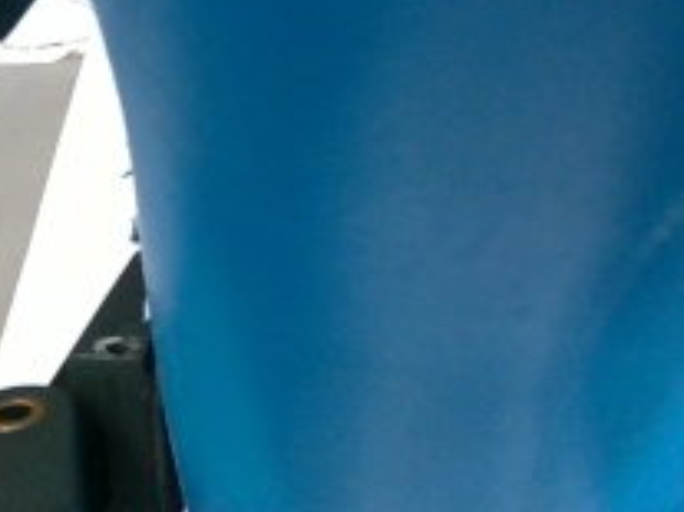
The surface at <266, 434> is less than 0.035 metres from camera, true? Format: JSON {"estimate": false}
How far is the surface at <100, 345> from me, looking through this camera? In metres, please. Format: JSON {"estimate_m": 0.080}
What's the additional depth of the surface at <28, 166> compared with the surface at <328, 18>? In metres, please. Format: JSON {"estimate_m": 1.356}
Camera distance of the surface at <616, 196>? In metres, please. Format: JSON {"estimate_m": 0.047}
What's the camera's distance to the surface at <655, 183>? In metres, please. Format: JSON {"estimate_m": 0.047}
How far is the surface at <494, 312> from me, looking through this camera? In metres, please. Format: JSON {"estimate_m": 0.052}
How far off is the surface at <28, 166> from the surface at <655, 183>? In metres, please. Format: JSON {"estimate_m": 1.507}
